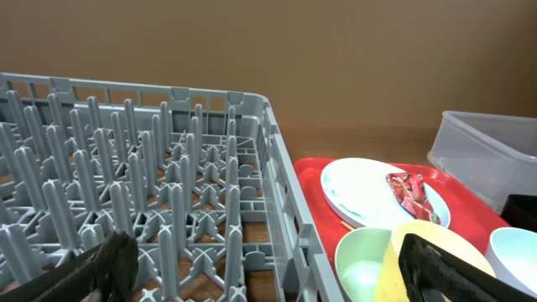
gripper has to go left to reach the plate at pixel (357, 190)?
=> no
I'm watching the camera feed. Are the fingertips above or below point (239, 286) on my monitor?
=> The fingertips appear above point (239, 286) in the image.
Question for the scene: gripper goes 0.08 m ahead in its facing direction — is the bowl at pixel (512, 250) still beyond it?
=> yes
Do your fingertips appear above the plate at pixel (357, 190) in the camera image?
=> No.
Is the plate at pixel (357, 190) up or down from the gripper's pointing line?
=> Move the gripper down.
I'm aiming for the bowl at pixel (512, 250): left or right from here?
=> From what I can see, right.
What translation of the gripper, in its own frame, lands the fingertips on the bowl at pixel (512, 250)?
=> Go 29.2 cm to the right, 17.6 cm down and 16.8 cm forward.
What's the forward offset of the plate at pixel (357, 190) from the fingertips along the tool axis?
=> About 28.7 cm.
